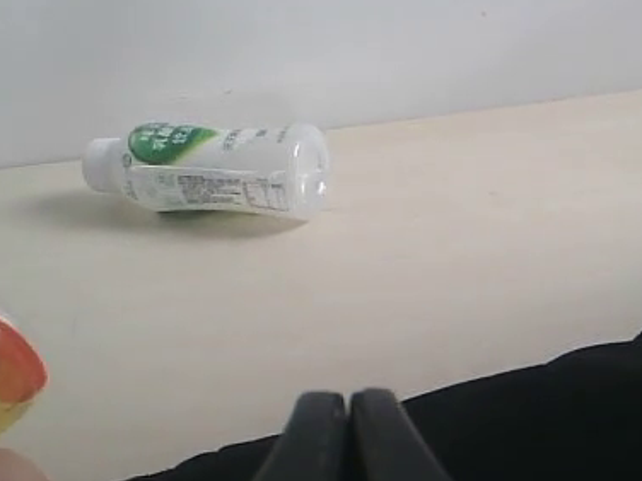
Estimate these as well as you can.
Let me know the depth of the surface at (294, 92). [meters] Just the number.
0.686
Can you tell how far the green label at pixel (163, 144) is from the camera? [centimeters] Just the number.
58.3
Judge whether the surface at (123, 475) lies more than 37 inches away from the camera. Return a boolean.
False
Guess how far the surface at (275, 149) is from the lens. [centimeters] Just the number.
54.6
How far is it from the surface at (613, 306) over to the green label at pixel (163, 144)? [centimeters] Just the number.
31.4
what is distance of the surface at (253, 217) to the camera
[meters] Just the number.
0.593
